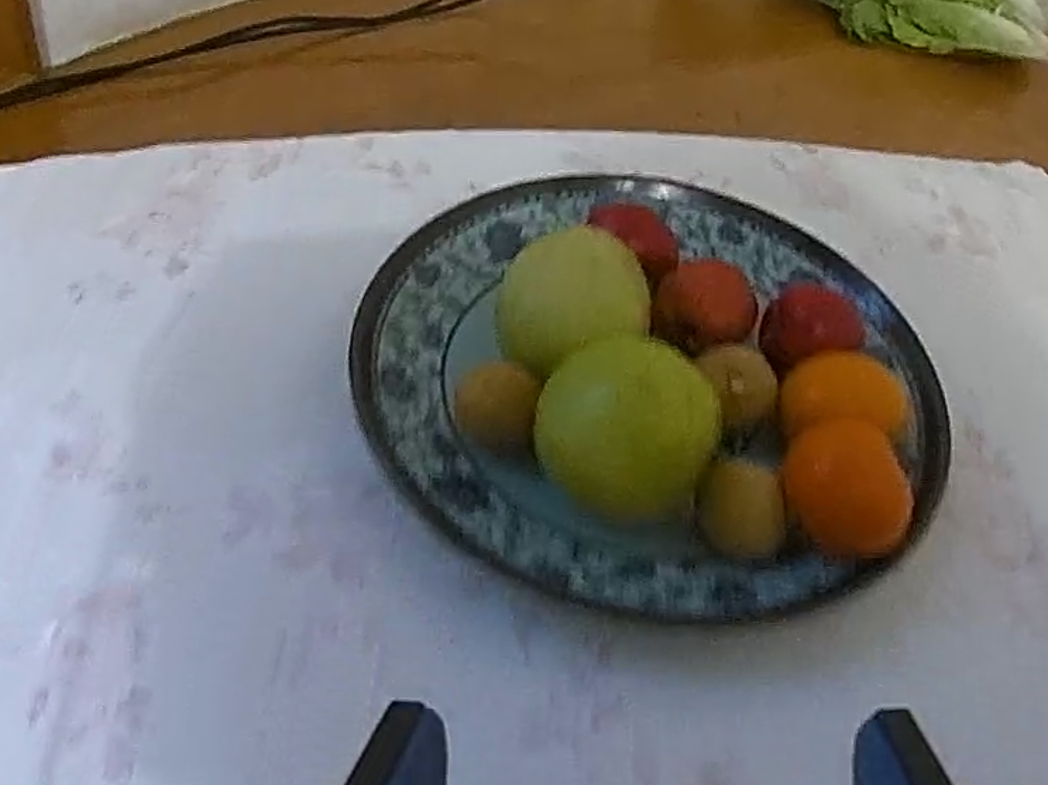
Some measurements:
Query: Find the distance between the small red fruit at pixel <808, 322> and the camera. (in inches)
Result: 9.7
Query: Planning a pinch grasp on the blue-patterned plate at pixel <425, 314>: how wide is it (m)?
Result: 0.173
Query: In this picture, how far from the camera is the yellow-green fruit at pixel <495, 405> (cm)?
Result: 21.5
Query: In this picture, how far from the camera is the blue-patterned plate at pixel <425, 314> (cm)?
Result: 24.7
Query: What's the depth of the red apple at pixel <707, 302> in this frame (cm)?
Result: 24.2
